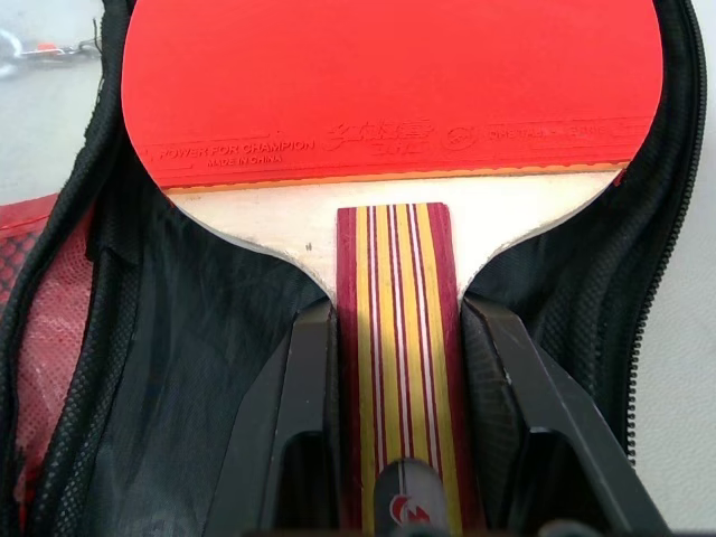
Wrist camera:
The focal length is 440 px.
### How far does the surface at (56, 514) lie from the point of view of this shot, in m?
The depth of the surface at (56, 514) is 0.101 metres.

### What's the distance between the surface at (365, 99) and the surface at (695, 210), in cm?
The distance from the surface at (365, 99) to the surface at (695, 210) is 9.4 centimetres.

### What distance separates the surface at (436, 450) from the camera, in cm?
From the viewpoint of this photo, the surface at (436, 450) is 7.5 centimetres away.

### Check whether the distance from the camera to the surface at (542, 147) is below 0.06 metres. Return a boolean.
False

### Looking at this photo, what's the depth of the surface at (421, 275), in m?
The estimated depth of the surface at (421, 275) from the camera is 0.089 metres.

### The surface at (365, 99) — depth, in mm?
From the viewpoint of this photo, the surface at (365, 99) is 108 millimetres away.

